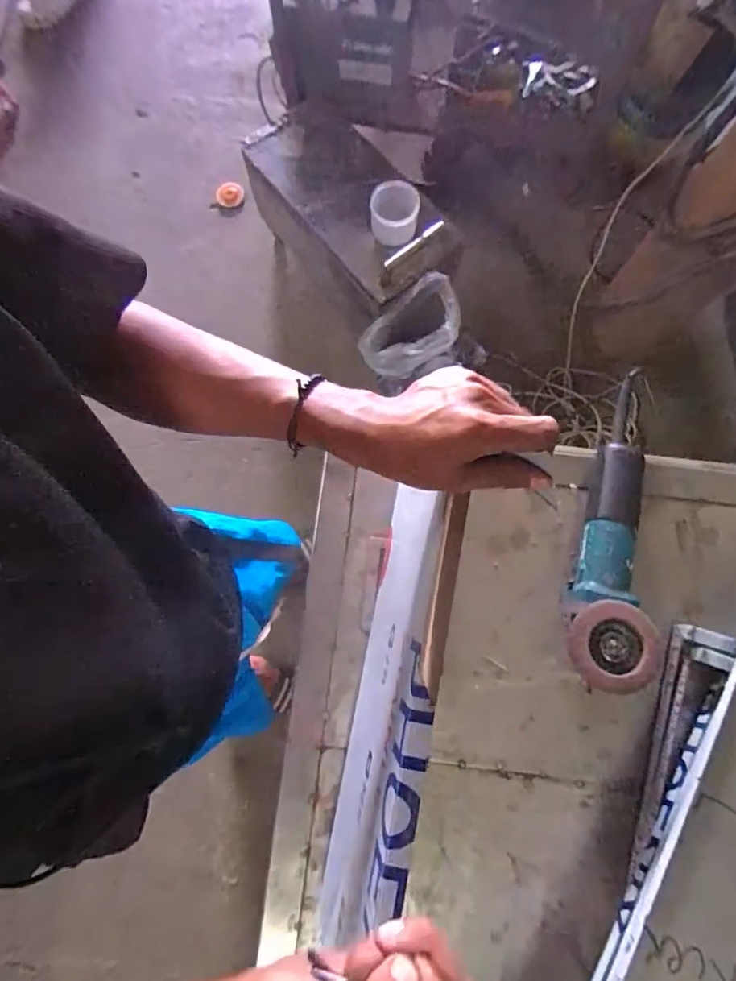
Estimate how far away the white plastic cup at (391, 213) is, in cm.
120.1
